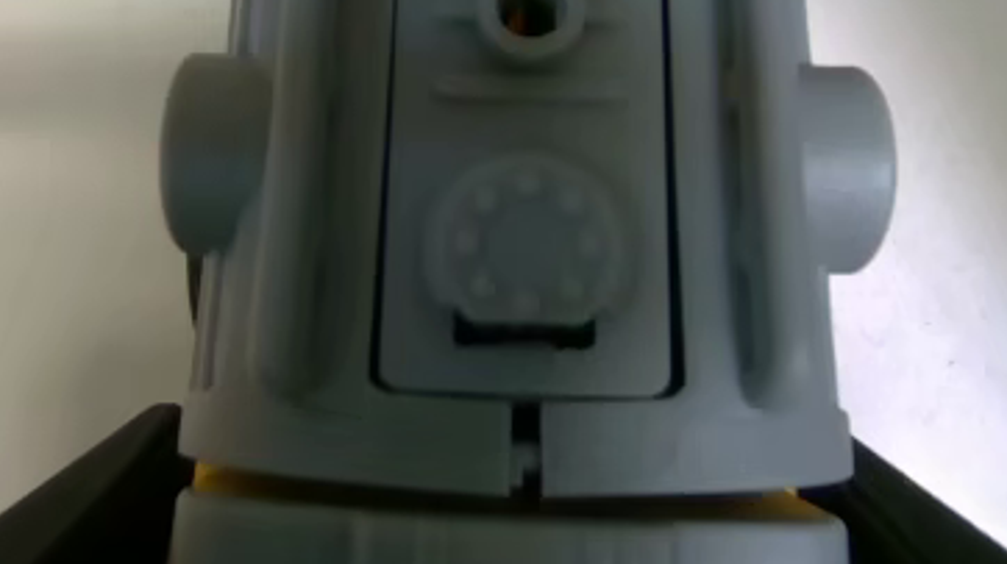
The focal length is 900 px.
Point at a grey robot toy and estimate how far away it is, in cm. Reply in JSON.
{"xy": [518, 173], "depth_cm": 7.1}
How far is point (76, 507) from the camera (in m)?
0.075
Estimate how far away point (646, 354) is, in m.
0.071
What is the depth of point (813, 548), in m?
0.069
